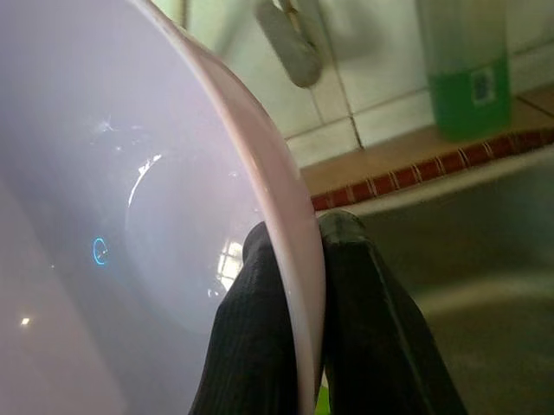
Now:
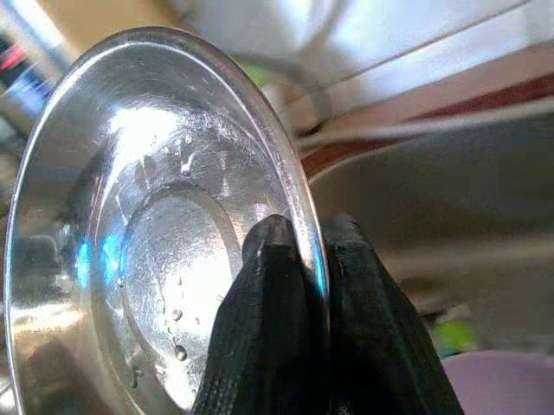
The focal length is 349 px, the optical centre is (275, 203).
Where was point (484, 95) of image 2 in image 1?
[327, 193]
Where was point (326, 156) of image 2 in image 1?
hidden
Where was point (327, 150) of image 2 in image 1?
hidden
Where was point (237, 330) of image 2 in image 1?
on the gripper
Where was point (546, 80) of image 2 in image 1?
[370, 185]
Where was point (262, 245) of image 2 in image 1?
on the gripper
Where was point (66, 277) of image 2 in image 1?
out of view
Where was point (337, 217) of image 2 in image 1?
on the gripper
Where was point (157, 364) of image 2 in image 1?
out of view
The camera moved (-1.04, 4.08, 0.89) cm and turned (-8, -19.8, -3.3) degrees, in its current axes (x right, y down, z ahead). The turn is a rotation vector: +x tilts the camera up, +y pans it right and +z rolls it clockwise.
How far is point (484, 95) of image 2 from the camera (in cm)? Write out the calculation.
Match in image 1: (327, 193)
Lens distortion: small
Without the rotation = (327, 193) rotated by (8, 19.8, 3.3) degrees = (467, 146)
Parallax in y = 146 - 95 = 51 px
Pixels from centre = 146 - 203 = -57 px
Depth = (focal length * move down - pixels from centre * move ahead) / parallax = (349 * 4.08 - (-57) * 0.89) / 51 = (1423.92 - (-50.73)) / 51 = 1474.65 / 51 = 28.9 cm
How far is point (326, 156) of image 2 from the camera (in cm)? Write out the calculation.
Match in image 1: hidden, so can't triangulate
Estimated depth: about 34.5 cm
